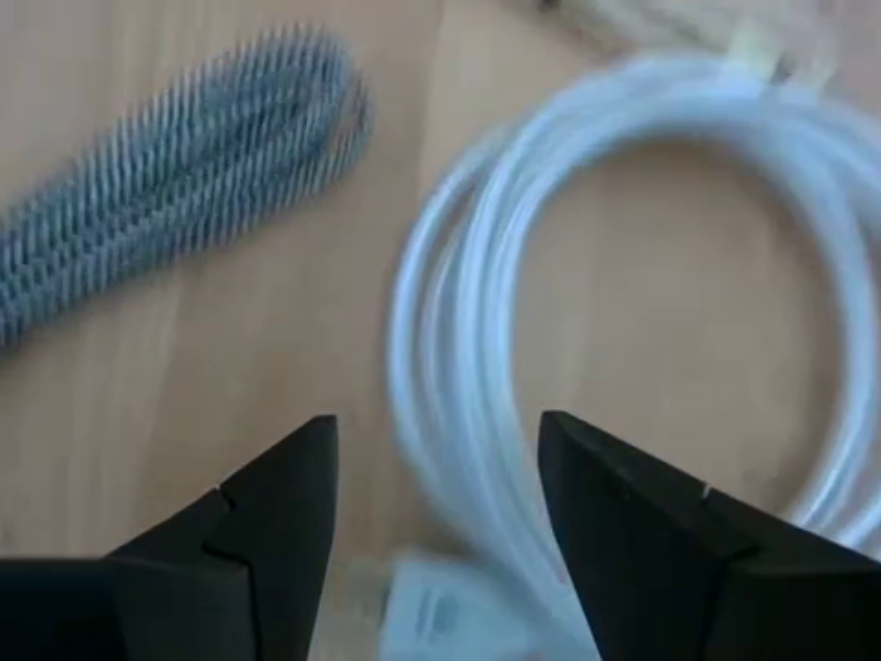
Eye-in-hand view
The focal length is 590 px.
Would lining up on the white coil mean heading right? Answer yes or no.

yes

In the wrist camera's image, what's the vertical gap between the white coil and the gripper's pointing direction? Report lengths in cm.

3.7 cm up

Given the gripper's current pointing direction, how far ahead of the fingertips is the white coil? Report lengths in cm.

~6.6 cm

